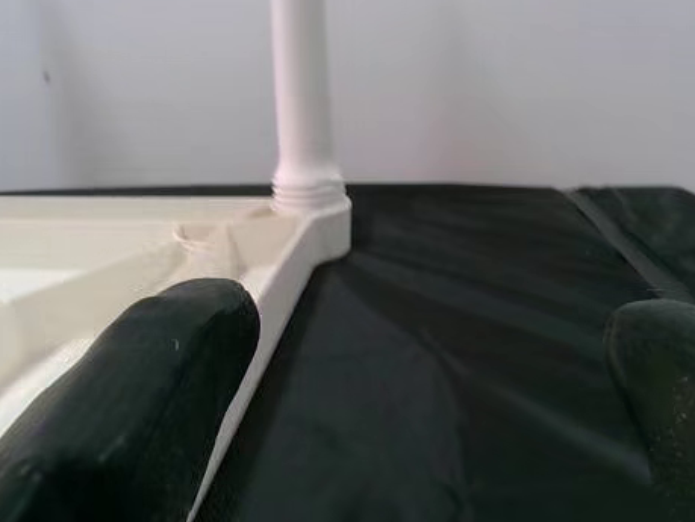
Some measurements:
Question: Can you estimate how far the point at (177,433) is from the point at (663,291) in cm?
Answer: 37.6 cm.

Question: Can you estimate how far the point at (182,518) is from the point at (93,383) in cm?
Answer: 2.0 cm.

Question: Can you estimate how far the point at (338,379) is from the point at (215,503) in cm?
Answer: 9.2 cm.

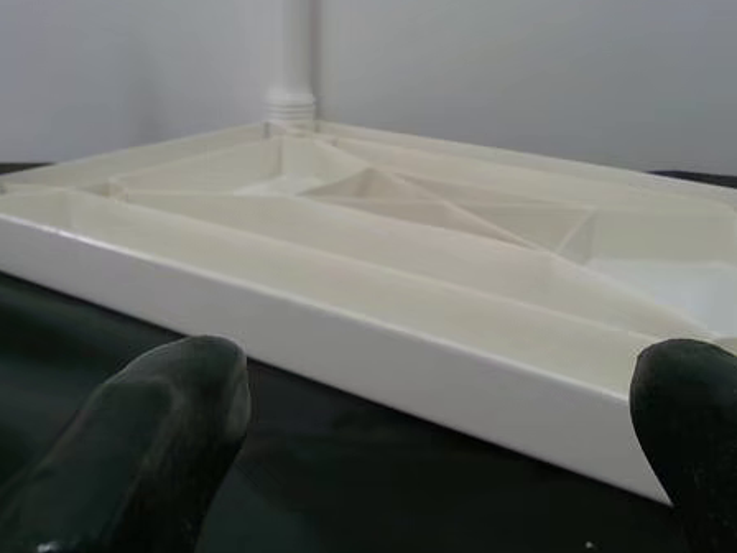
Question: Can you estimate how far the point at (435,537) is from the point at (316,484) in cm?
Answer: 4.7 cm.

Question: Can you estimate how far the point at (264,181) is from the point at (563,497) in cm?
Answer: 41.7 cm.

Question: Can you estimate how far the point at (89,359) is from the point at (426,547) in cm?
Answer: 18.1 cm.

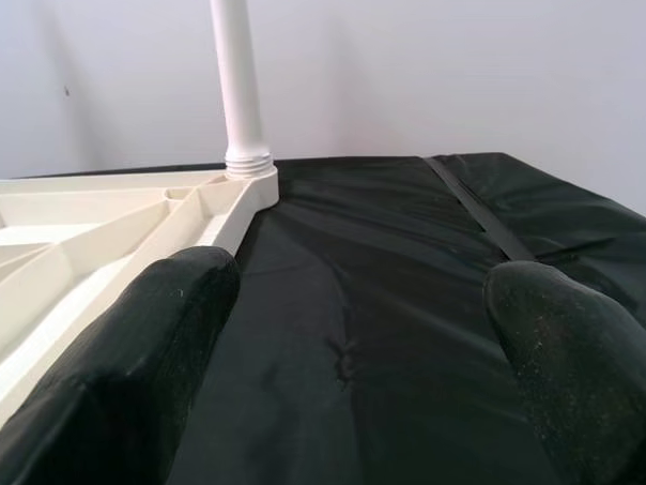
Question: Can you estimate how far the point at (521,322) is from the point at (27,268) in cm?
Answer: 33.5 cm.

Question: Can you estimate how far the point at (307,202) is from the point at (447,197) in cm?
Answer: 15.7 cm.

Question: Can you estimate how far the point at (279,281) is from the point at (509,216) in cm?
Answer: 23.5 cm.

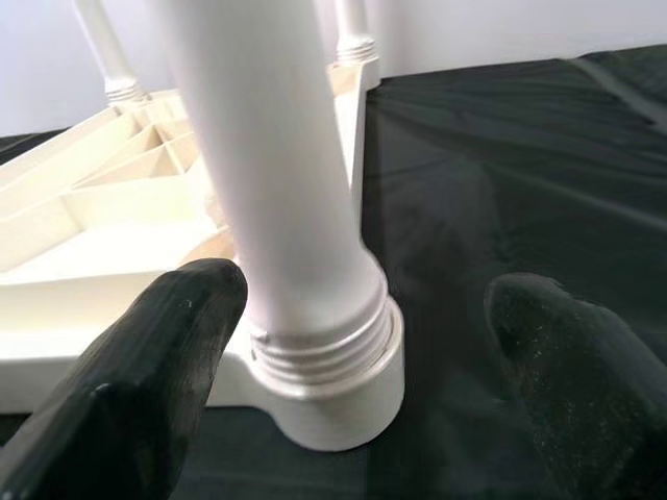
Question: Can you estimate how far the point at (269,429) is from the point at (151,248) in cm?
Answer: 16.8 cm.

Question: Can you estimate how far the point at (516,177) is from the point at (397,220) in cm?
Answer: 9.1 cm.

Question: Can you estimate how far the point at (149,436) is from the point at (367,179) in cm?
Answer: 27.6 cm.

